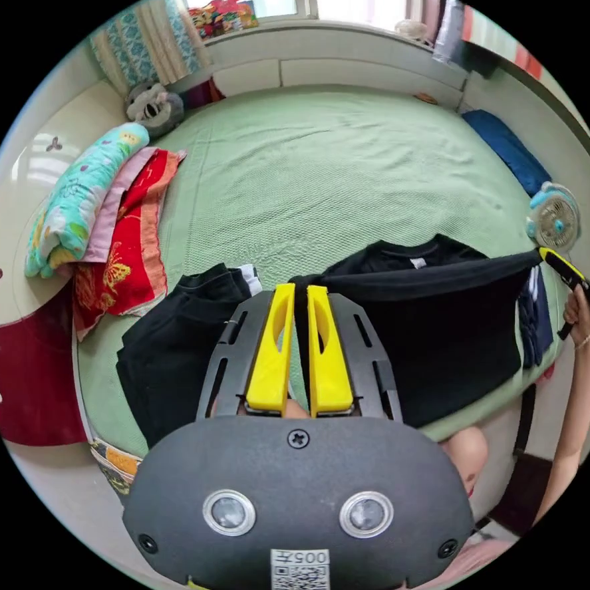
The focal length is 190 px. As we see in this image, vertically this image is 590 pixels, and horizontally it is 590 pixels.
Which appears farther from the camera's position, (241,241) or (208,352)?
(241,241)

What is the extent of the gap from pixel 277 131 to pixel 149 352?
90.0 centimetres

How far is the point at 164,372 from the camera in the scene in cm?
25.4

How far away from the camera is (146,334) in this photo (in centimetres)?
26.5

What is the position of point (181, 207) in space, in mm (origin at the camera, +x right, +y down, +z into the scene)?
(-405, -309, 559)

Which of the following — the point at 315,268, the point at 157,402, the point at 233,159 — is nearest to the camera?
the point at 157,402

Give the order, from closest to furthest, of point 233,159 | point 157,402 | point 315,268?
point 157,402 < point 315,268 < point 233,159

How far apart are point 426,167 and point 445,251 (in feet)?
1.260

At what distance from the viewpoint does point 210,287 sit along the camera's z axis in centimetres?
26.2

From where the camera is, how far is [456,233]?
1.380 feet

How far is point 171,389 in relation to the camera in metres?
0.250

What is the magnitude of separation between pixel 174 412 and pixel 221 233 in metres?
0.449

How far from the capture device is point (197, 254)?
0.492m

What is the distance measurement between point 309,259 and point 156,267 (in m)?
0.465

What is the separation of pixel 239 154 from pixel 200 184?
19.2 cm

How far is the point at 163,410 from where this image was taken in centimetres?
23.8

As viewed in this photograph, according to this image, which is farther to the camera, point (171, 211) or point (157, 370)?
point (171, 211)

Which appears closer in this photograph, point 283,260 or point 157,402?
point 157,402

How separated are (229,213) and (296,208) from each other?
204mm

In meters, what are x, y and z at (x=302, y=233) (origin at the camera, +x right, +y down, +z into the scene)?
(0.018, -0.155, 0.461)

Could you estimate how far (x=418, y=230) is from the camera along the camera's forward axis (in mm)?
435

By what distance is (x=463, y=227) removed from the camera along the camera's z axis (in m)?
0.423

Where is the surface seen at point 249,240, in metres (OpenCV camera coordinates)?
(-0.119, -0.143, 0.474)
